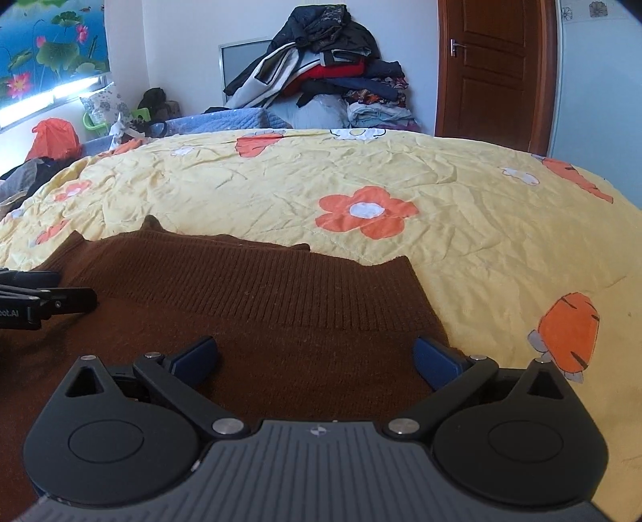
the point at (400, 68) depth from viewpoint - 167.2 cm.
front-most of the point at (353, 255), the point at (356, 217) - The point at (353, 255).
the point at (214, 210) range from camera - 27.8 cm.
depth reading for the point at (541, 316) - 14.6 cm.
depth reading for the point at (506, 143) - 187.6 cm.
the point at (506, 143) ↔ the point at (353, 255) distance - 243.5 cm.
true distance the point at (400, 68) to the point at (356, 217) - 204.0 cm.
